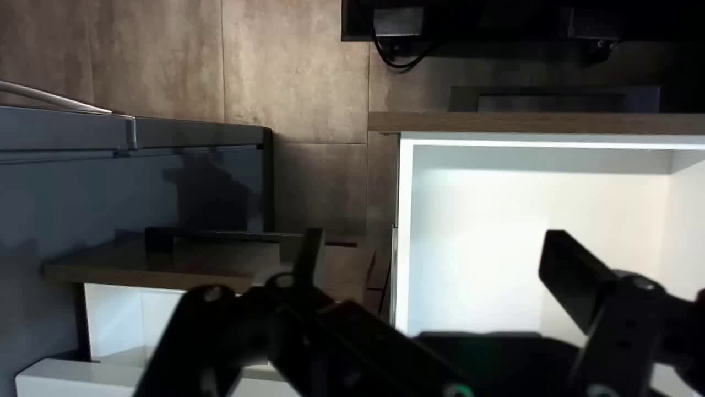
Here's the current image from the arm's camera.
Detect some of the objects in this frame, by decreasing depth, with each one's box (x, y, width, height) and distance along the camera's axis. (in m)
1. white cabinet: [15, 284, 283, 113], 0.561 m
2. gray refrigerator: [0, 81, 274, 315], 0.540 m
3. white open drawer: [392, 132, 313, 214], 0.502 m

